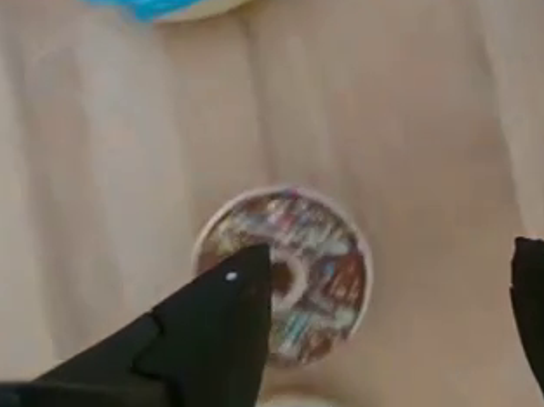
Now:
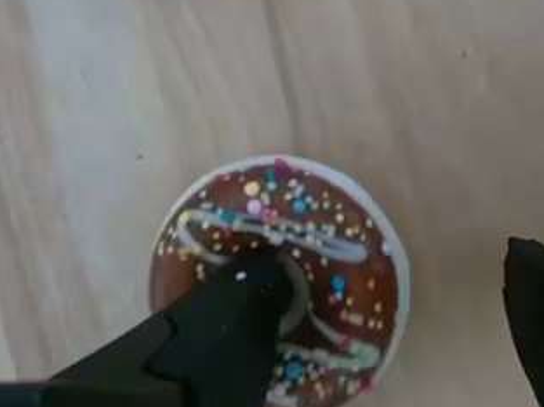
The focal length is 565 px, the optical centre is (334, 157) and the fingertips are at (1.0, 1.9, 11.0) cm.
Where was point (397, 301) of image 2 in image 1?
[366, 280]
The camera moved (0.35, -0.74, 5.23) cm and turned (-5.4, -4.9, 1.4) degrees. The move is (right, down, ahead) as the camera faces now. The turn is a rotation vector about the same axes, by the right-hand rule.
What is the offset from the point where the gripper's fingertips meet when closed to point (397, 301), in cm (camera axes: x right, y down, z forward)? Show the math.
In image 1: (366, 280)
Lens distortion: small
With the camera's turn undone = (366, 280) rotated by (5.4, 4.9, -1.4) degrees = (416, 225)
Disparity in y = 225 - 301 = -76 px
Pixels from centre = 225 - 157 = 68 px
Depth = (focal length * move down - pixels from centre * move ahead) / disparity = (565 * (-0.74) - 68 * 5.23) / (-76) = (-418.1 - 355.64) / (-76) = -773.74 / (-76) = 10.2 cm
Right of the camera = (x - centre x) * depth / focal length = (397 - 334) * 10.2 / 565 = 1.1 cm
Down from the camera = (y - centre y) * depth / focal length = (301 - 157) * 10.2 / 565 = 2.6 cm
From the fingertips = (right, down, depth) - fingertips = (1.1, 2.6, 10.2) - (1.0, 1.9, 11.0) = (0.1, 0.7, -0.8) cm
Between the fingers? yes
